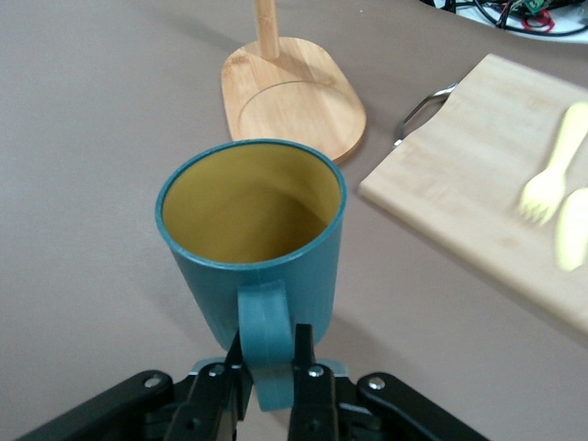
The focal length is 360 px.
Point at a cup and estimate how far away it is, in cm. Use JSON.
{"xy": [250, 213], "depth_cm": 21.2}
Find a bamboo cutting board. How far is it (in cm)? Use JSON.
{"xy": [456, 176], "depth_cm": 30.4}
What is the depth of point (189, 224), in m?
0.185
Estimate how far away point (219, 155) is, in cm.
18.4
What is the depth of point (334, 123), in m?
0.356
